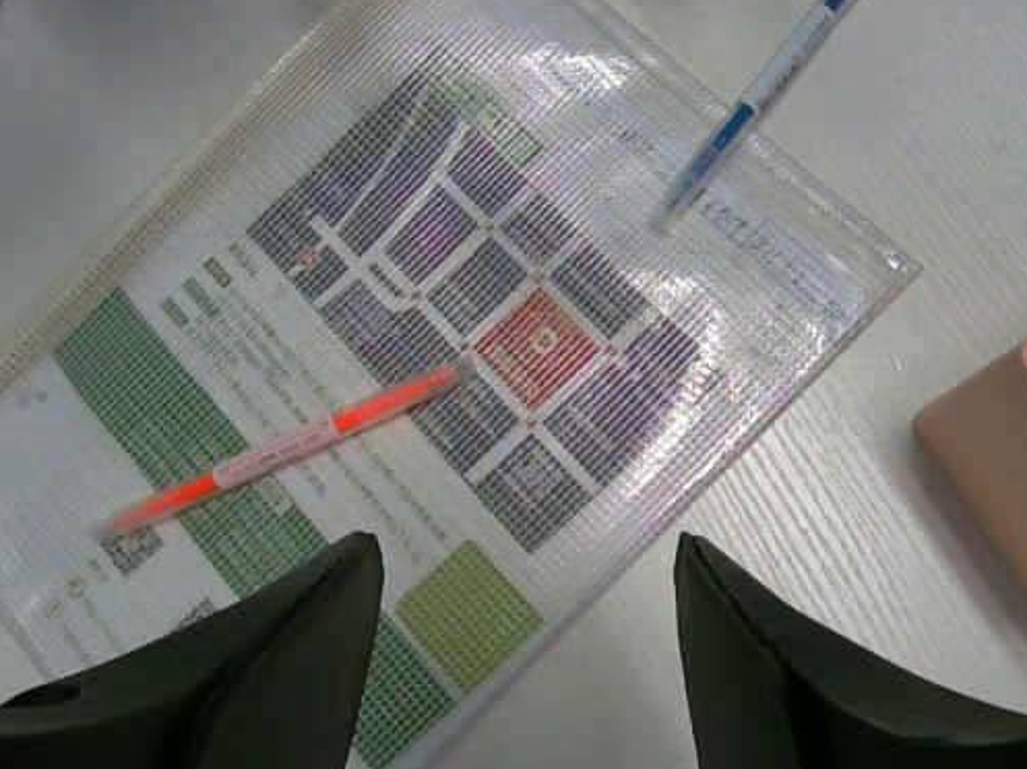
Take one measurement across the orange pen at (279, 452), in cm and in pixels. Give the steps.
Actual span ≈ 15.6 cm
Endpoints: (96, 535), (473, 366)
Span in the image = sqrt((473 - 96)^2 + (535 - 366)^2) = 413 px
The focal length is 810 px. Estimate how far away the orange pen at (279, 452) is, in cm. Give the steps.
Depth = focal length * actual span / span in the image = 810 * 15.6 / 413 = 30.6 cm
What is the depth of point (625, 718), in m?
0.27
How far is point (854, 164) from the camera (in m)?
0.29
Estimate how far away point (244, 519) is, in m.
0.30
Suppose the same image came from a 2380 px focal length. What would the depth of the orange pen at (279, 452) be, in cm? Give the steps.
Depth = focal length * actual span / span in the image = 2380 * 15.6 / 413 = 89.9 cm
